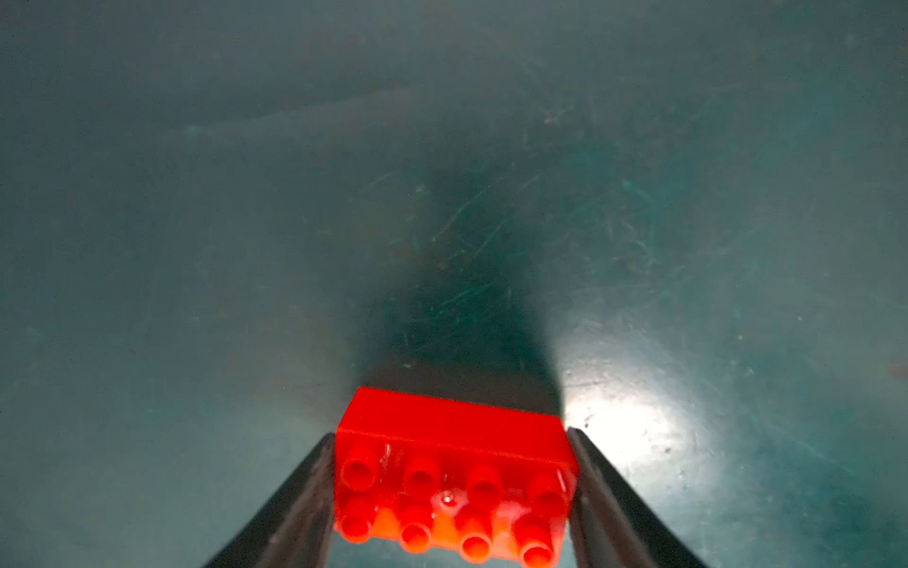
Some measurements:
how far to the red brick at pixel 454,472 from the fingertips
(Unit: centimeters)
Close to 1.7cm.
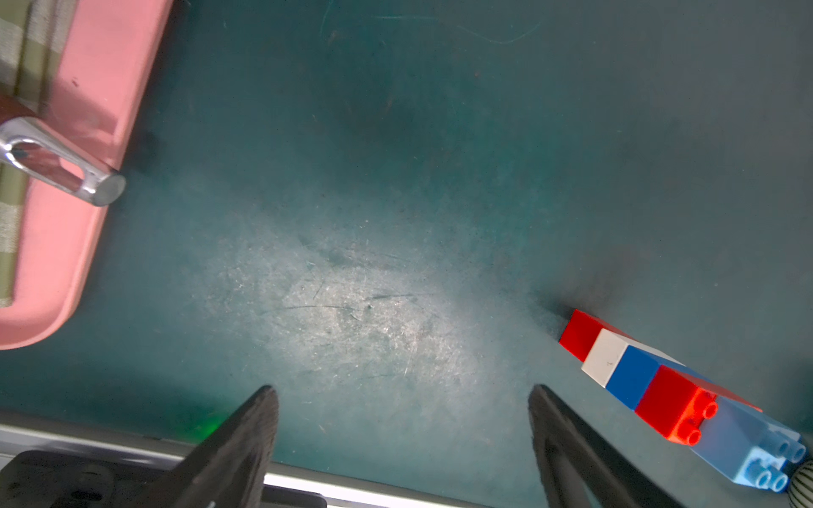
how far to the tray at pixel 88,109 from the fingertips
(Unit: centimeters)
Close to 19.1cm.
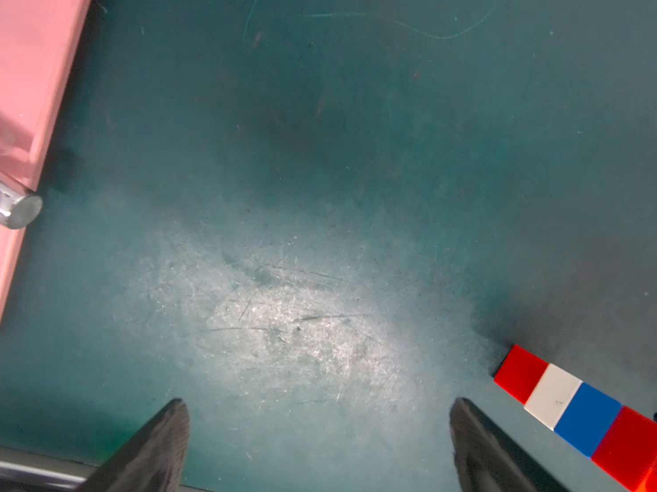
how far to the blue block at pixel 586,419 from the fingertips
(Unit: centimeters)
Close to 16.6cm.
